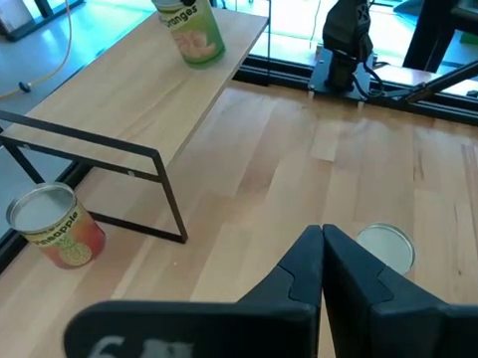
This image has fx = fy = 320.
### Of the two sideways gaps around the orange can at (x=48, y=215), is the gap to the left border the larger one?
No

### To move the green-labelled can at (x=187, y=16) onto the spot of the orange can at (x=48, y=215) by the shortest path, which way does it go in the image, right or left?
Left

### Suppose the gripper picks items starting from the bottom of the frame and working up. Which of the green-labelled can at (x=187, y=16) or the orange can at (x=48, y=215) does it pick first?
The orange can

